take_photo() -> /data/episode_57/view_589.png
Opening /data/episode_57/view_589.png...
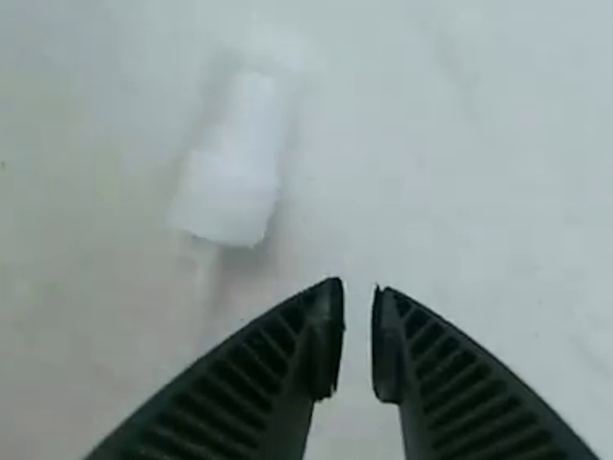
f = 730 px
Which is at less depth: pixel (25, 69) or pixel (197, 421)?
Pixel (197, 421).

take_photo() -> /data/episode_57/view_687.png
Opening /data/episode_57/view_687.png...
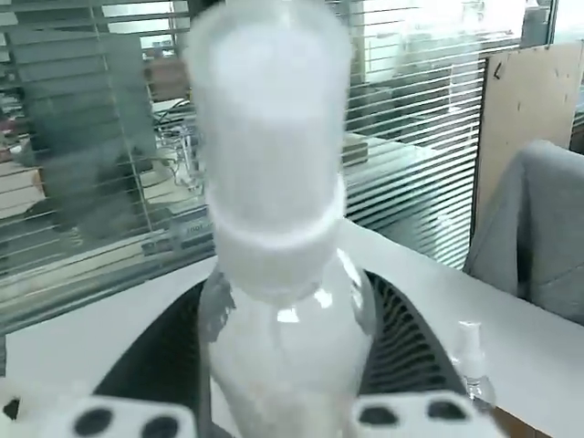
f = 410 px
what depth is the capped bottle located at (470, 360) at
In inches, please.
About 12.8 inches.

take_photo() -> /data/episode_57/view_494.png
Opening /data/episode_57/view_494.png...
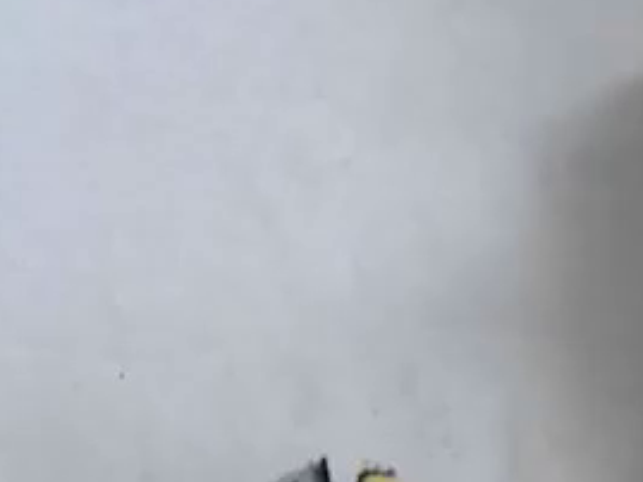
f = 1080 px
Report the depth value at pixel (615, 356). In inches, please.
About 7.6 inches.

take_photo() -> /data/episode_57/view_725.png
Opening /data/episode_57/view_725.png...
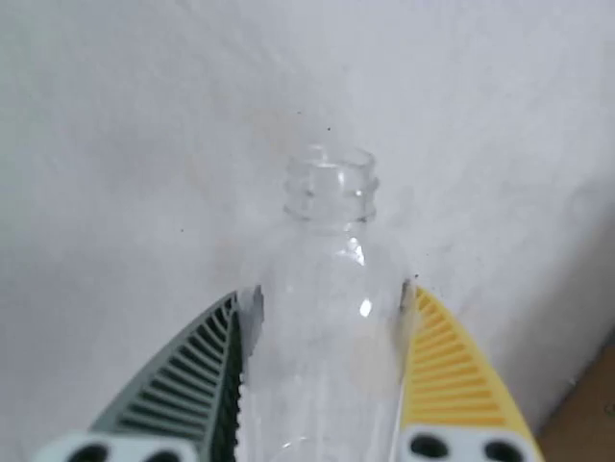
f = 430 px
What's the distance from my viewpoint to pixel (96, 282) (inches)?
About 6.2 inches.

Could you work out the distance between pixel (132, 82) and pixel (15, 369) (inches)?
About 4.4 inches.

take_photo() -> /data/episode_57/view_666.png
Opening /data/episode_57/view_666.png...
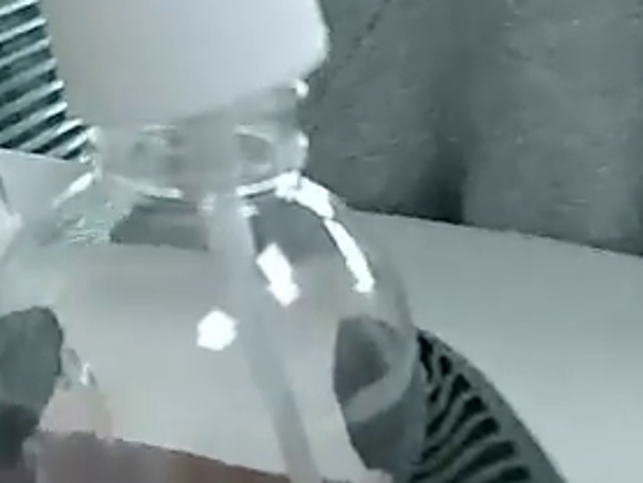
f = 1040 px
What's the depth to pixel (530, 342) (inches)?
About 15.0 inches.

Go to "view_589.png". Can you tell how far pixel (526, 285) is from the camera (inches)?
About 7.0 inches.

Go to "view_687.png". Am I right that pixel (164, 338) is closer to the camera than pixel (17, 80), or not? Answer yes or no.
Yes.

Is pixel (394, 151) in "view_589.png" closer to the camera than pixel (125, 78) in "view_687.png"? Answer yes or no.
Yes.

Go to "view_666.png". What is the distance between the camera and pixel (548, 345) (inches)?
About 14.9 inches.

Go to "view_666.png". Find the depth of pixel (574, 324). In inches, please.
About 15.3 inches.

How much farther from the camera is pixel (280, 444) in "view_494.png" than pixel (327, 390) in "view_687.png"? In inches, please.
4.3 inches.

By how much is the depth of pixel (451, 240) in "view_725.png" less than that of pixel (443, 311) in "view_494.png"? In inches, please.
1.7 inches.

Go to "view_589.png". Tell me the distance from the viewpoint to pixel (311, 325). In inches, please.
About 4.9 inches.

